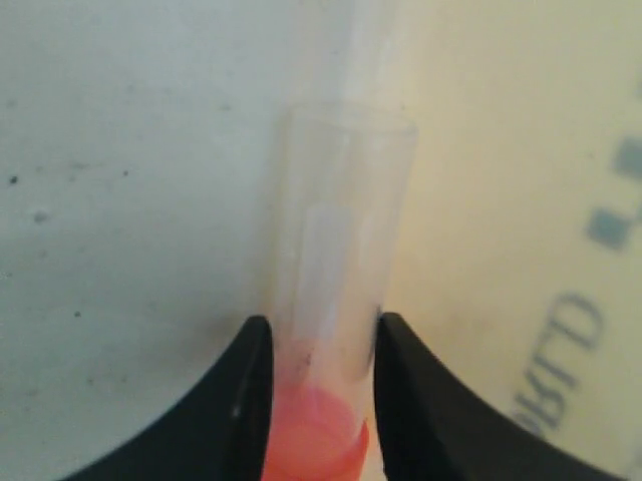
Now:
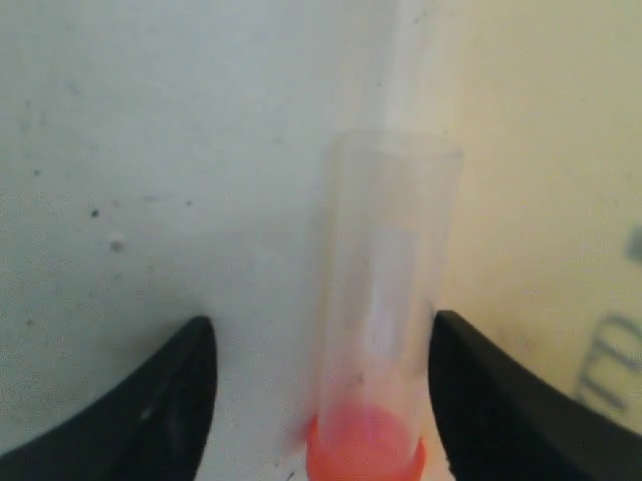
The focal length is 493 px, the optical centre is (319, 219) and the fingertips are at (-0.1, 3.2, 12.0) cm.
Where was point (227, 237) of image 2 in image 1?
[170, 212]
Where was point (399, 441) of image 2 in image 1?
[343, 423]
